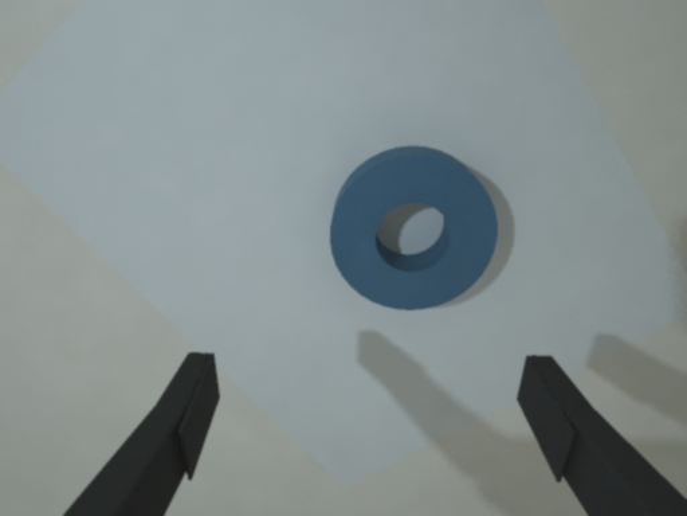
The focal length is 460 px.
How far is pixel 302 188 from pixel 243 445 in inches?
6.55

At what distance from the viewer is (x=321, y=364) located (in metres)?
0.249

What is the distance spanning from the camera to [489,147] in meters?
0.197

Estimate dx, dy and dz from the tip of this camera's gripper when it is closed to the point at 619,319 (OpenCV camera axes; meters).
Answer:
(0.130, -0.007, 0.084)

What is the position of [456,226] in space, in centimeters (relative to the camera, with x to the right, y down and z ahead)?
(4.8, -1.3, 19.2)

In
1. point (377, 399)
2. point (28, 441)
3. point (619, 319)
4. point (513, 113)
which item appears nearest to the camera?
point (513, 113)

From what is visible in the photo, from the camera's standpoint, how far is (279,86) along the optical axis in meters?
0.190

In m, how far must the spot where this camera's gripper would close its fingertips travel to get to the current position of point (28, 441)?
0.258

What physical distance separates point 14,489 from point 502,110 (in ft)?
1.229

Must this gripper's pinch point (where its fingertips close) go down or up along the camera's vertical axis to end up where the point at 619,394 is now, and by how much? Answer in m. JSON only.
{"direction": "down", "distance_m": 0.037}

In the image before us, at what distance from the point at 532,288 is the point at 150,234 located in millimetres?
188

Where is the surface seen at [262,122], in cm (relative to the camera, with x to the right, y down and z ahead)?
(-3.5, -5.8, 19.7)

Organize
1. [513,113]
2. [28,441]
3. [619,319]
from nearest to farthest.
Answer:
[513,113]
[619,319]
[28,441]

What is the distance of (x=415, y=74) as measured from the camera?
0.610 feet

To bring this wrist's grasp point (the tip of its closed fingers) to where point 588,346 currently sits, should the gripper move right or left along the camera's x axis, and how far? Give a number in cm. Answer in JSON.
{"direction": "right", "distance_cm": 11.9}

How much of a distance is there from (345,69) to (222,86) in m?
0.052

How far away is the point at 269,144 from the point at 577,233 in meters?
0.147

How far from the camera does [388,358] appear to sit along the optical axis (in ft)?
0.804

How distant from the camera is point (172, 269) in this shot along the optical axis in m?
0.228

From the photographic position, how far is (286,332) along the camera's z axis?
0.241 meters

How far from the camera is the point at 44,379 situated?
10.32 inches

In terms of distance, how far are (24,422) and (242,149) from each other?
223mm

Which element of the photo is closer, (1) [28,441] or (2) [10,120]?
(2) [10,120]

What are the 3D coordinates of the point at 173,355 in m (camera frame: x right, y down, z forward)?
(-0.093, 0.054, 0.251)

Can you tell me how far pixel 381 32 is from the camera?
0.180 meters

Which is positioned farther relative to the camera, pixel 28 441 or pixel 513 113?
pixel 28 441
